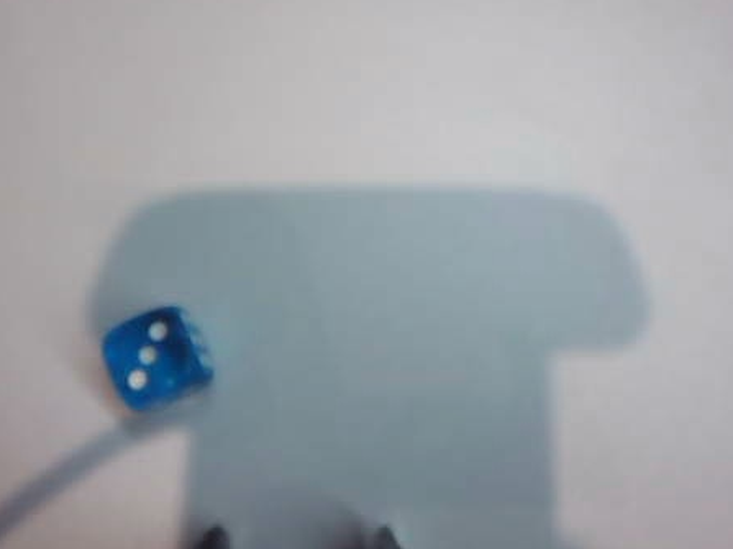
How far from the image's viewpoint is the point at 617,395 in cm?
11.3

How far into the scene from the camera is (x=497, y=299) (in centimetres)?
11.6

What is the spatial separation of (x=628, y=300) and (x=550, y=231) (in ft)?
0.052

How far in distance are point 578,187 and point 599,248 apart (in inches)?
0.41

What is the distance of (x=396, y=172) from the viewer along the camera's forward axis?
12.0 cm

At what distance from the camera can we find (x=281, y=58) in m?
0.124

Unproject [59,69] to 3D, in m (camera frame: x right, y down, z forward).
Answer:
(-0.051, -0.034, 0.124)

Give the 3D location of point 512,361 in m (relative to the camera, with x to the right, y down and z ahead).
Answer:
(0.022, 0.013, 0.114)

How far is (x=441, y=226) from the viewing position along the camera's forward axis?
118 mm

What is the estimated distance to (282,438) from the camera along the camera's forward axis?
11.2 centimetres

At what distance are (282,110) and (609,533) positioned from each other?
82 millimetres

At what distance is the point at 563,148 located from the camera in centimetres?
12.0

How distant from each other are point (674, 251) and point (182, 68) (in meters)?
0.085

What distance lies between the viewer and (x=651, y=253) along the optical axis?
0.117 m

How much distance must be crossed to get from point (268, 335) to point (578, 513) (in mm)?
53

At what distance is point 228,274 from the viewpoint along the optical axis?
11.7 centimetres

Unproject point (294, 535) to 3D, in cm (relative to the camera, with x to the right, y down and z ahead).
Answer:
(-1.0, 3.8, 11.0)

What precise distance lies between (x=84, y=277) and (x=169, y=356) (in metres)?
0.024
